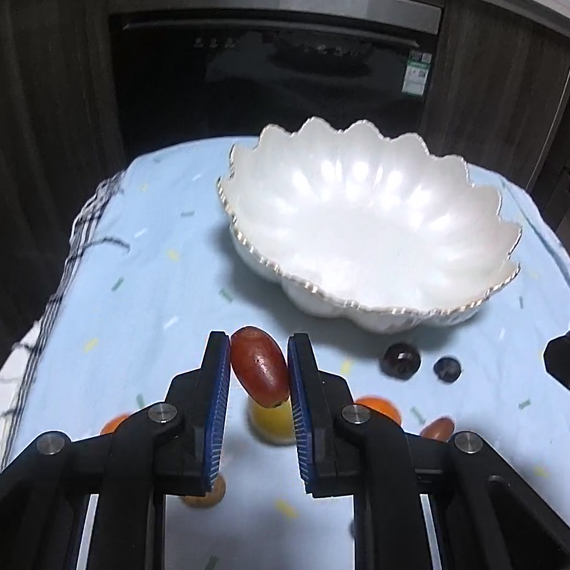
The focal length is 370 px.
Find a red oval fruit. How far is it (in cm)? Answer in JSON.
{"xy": [257, 360], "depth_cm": 11.0}
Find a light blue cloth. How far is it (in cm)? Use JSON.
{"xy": [136, 314], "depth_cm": 27.6}
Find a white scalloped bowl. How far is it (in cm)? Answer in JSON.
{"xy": [378, 232], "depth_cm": 35.6}
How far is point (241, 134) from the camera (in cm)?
67.7
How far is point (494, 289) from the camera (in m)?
0.235
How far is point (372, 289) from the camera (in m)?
0.301
